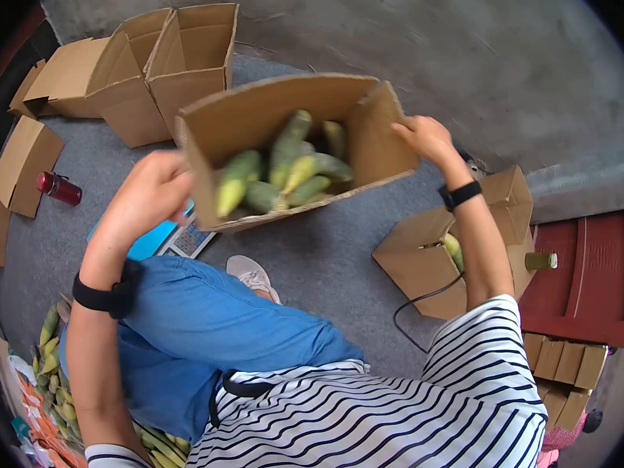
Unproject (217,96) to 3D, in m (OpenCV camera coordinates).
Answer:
(-0.138, -0.203, 0.292)

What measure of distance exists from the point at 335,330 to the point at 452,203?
0.960ft

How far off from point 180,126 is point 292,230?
0.495 m

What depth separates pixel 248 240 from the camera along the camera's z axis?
705mm

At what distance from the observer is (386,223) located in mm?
834

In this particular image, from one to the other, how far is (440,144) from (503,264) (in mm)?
194

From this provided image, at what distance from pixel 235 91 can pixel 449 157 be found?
0.331 meters

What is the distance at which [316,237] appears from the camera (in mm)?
754

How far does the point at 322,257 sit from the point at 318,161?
34.0cm

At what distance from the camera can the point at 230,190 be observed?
1.461 ft

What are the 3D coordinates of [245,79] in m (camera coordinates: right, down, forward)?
(-0.255, -0.596, 0.755)

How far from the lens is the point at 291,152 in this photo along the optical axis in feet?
1.553

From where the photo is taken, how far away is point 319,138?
539 mm

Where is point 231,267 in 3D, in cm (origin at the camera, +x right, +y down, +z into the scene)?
(-23.5, 9.5, 66.7)

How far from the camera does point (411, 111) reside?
875 millimetres

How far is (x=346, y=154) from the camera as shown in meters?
0.583

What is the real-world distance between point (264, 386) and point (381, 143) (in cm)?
48.6

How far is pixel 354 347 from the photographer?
419 mm
